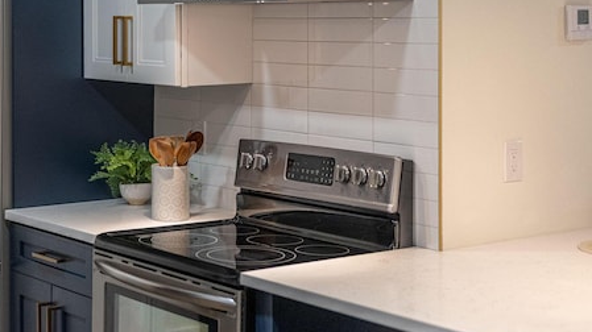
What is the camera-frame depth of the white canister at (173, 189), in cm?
364.5
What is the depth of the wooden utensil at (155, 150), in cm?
366.6
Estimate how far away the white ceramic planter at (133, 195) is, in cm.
392.6
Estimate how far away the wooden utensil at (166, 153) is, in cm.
365.3
